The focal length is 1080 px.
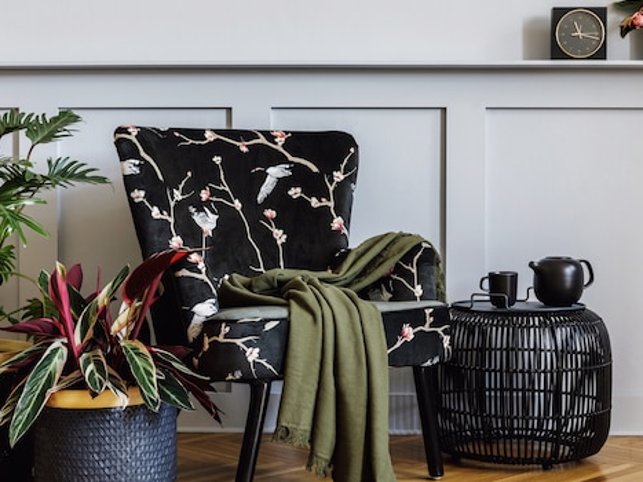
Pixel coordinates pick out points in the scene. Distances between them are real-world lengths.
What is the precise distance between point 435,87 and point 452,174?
27cm

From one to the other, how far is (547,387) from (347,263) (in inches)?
24.6

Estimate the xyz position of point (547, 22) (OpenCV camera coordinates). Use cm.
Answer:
(71, -69, 337)

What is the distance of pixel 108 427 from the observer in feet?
7.97

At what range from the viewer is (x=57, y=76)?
3.35 m

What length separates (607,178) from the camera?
336cm

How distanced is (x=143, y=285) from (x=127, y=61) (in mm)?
1056

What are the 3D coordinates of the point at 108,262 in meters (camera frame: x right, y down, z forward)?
(-0.67, 0.07, 3.40)

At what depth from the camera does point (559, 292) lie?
2.96 m

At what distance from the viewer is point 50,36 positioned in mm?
3395

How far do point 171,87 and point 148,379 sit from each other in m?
1.25

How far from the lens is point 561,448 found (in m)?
2.93

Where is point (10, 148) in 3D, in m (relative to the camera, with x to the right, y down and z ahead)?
(-0.97, -0.29, 3.38)

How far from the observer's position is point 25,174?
8.64 ft

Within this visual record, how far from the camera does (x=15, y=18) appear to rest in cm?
340

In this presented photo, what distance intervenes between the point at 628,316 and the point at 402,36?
3.71 feet

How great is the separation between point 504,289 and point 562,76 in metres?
0.78

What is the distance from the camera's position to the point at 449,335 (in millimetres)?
2705
